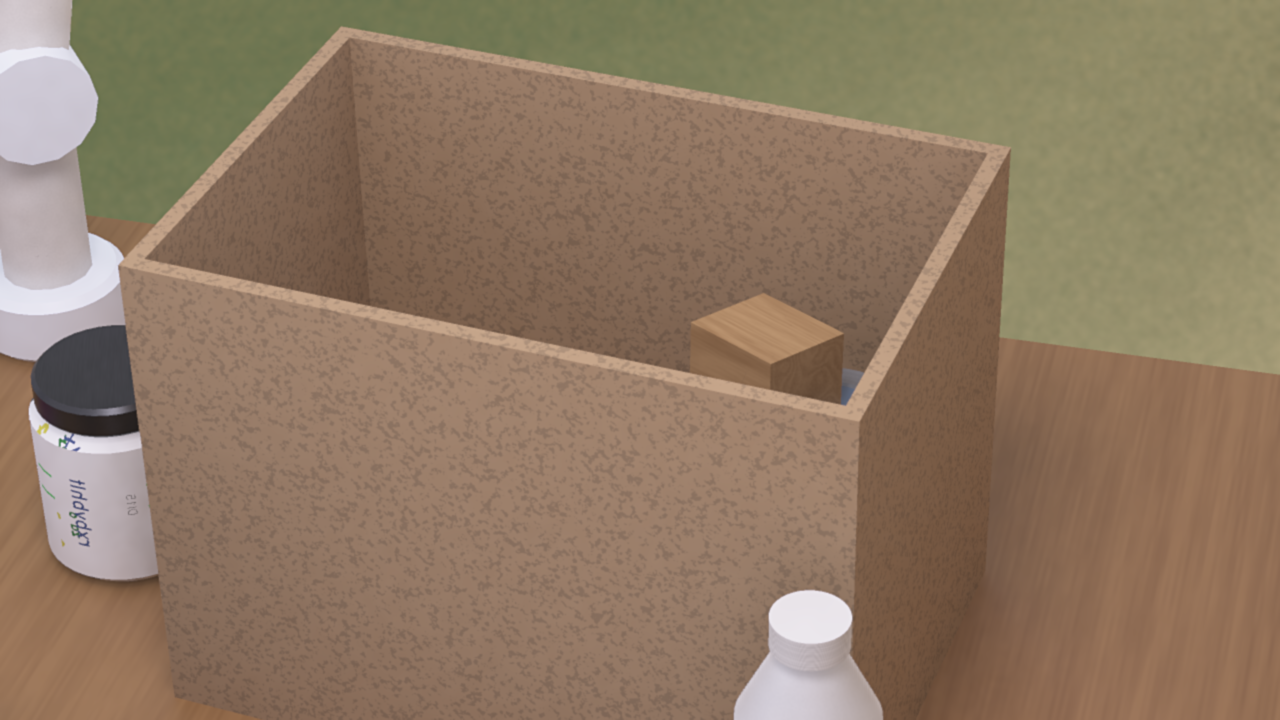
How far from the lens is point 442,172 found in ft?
4.556

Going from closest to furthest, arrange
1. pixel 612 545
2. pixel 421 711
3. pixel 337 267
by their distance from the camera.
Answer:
1. pixel 612 545
2. pixel 421 711
3. pixel 337 267

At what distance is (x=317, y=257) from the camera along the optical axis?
138.0 cm

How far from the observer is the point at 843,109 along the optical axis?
3.066 m

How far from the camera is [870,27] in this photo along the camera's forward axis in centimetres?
319.7

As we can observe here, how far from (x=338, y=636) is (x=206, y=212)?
180mm

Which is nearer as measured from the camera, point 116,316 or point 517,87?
point 517,87

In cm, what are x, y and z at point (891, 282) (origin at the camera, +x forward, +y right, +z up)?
(133.3, 10.6, 3.3)

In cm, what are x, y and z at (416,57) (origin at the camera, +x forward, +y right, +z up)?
(135.9, -9.6, 13.0)

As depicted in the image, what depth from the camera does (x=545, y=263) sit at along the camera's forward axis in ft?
4.579

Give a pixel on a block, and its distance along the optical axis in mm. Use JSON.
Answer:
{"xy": [769, 349], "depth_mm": 1270}

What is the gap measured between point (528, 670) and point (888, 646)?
0.470ft

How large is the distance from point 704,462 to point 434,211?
0.280 metres

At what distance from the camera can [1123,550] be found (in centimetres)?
142.0

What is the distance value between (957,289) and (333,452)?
0.252 m

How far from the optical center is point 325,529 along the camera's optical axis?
49.61 inches

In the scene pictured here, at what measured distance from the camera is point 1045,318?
2.768m

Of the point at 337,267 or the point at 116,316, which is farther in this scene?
the point at 116,316
